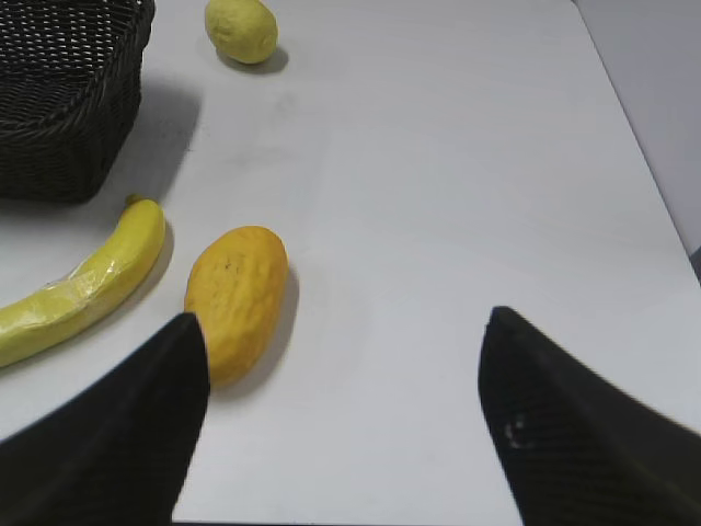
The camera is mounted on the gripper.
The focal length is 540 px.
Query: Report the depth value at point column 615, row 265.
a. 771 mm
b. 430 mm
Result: b.
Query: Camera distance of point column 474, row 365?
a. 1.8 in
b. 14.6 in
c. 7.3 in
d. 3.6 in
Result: b.
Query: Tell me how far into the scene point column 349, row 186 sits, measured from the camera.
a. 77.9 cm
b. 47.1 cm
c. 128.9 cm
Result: b.
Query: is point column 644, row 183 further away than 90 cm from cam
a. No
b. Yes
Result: a.
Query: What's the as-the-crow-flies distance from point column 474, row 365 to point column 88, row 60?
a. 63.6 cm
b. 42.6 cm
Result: b.
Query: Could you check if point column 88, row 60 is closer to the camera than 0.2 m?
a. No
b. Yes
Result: a.
